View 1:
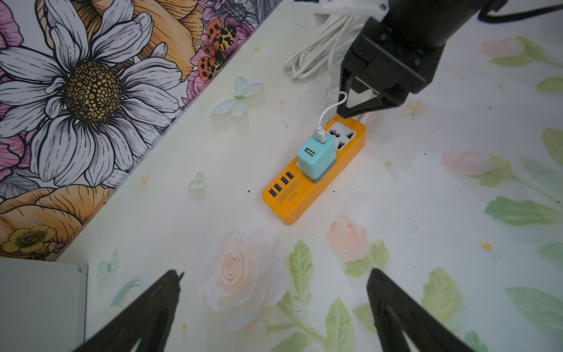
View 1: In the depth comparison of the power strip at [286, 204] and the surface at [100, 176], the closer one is the power strip at [286, 204].
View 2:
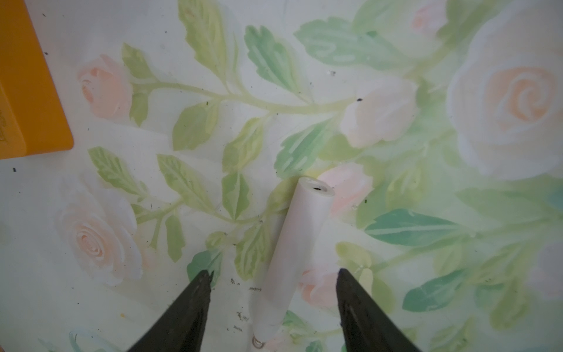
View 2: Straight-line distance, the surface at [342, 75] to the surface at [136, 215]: 20.0 cm.
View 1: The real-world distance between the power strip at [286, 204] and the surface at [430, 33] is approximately 19.9 cm.
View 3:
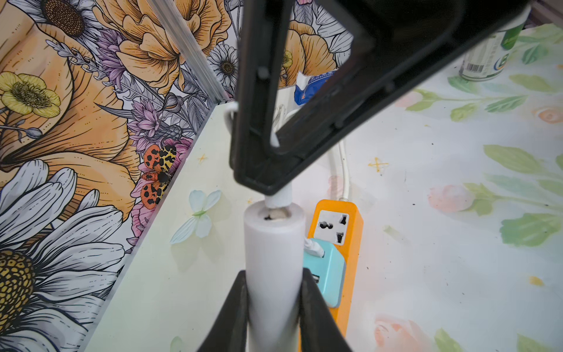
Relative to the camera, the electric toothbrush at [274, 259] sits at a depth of 7.1 cm.
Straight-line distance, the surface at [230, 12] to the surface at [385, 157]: 48.1 cm.
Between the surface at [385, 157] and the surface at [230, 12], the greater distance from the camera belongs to the surface at [230, 12].
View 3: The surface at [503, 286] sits 18.1 cm from the camera.
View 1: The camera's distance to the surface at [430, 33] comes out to 15.0 cm.
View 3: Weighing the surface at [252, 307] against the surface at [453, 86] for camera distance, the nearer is the surface at [252, 307].
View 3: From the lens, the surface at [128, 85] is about 42.2 cm away.
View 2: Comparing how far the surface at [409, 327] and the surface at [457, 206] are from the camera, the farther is the surface at [409, 327].
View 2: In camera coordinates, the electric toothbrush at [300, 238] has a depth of 12.7 cm.
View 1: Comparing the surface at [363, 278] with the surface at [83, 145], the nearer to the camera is the surface at [363, 278].
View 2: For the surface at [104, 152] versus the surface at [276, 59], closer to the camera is the surface at [276, 59].
